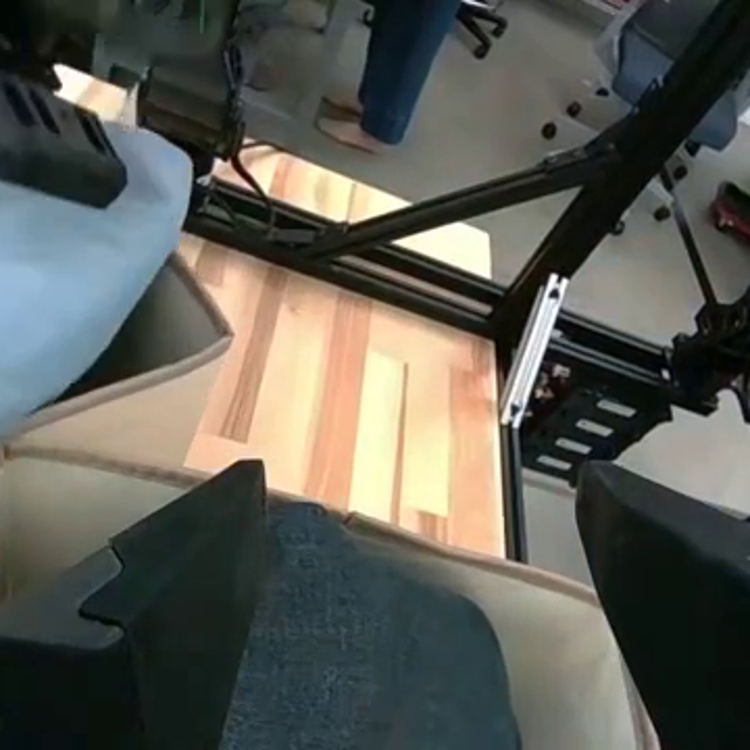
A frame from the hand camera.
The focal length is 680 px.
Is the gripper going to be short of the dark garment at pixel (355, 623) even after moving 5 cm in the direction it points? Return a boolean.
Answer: true
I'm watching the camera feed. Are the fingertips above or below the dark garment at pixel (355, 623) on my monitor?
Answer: above
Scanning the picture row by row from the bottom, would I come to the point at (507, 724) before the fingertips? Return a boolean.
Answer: true
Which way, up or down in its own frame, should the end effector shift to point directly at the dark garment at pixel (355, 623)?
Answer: down
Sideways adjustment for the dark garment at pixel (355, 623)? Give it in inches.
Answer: 0.5 in left
